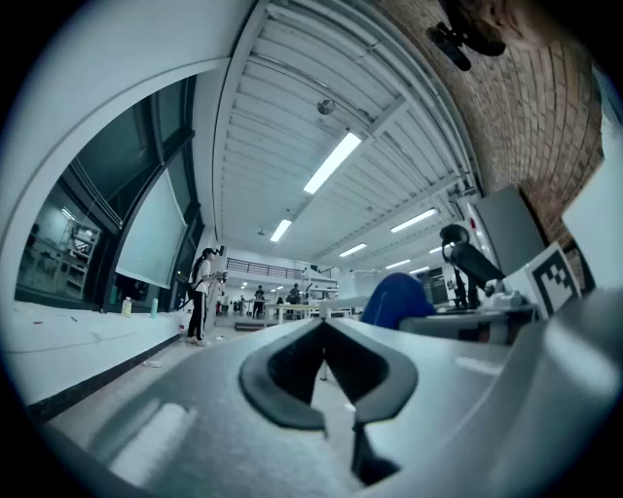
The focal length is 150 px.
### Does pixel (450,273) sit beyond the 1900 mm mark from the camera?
Yes.

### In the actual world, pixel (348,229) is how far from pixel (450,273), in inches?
approx 171.2 in

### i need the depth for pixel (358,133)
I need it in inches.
Around 66.6 in.

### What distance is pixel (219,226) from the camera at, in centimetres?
Roughly 354.8 cm.

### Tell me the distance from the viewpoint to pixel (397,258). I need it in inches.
It's about 219.2 in away.

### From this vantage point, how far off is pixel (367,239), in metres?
The camera is 4.561 m from pixel (367,239).

